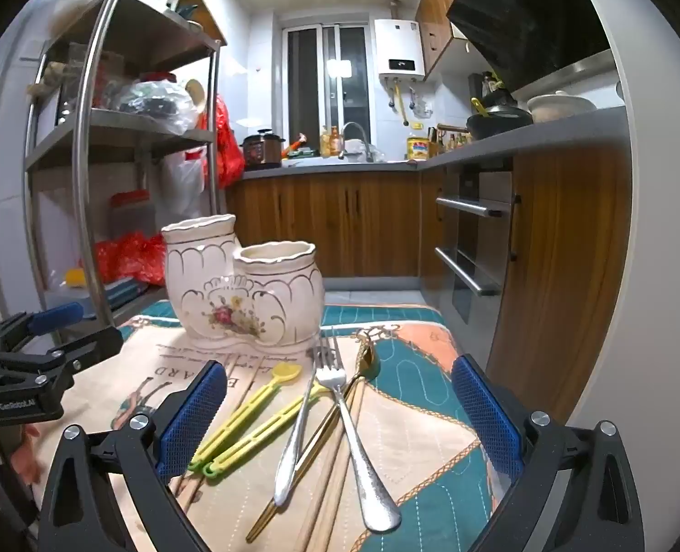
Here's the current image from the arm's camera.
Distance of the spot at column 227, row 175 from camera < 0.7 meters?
No

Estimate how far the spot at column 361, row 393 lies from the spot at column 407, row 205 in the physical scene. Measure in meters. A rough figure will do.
1.53 meters or so.

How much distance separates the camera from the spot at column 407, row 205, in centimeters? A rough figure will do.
About 160 centimeters from the camera.

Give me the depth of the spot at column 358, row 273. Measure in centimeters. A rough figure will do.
It's about 176 centimeters away.

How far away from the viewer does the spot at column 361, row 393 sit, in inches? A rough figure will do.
Approximately 8 inches.

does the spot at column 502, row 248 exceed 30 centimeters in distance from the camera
Yes

